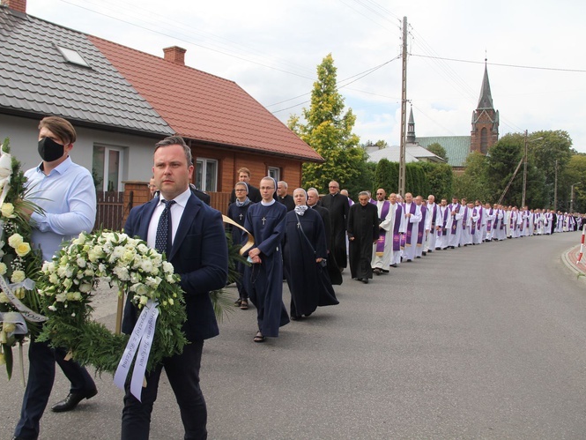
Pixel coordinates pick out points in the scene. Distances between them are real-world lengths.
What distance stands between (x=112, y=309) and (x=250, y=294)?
2.44 meters

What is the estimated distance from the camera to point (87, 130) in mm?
14005

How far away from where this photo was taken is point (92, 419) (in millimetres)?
4193

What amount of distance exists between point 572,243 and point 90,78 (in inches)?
1047

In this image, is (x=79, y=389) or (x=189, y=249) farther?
(x=79, y=389)

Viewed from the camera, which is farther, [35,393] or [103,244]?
[35,393]

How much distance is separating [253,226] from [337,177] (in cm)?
3832

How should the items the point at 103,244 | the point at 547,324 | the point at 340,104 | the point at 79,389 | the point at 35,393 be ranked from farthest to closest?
the point at 340,104
the point at 547,324
the point at 79,389
the point at 35,393
the point at 103,244

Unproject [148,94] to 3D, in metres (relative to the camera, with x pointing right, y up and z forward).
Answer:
(-4.51, 3.90, 18.14)

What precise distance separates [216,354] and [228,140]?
13.5 metres

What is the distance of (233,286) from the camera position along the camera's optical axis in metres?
10.4

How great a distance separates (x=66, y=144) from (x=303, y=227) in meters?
5.05

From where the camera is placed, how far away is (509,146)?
246 ft

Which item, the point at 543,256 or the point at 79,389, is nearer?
the point at 79,389

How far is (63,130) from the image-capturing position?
370cm

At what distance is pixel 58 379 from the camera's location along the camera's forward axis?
519cm

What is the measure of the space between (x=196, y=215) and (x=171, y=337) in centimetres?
67

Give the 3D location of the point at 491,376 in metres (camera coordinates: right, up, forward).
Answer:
(1.90, -1.50, 5.60)

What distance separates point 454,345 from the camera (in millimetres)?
6833

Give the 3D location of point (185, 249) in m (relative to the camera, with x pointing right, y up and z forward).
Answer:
(-0.58, -0.16, 3.14)

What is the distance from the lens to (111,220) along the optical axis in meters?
12.2

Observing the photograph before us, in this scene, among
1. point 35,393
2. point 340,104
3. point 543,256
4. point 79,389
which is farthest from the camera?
point 340,104

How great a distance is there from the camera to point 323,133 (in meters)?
44.6
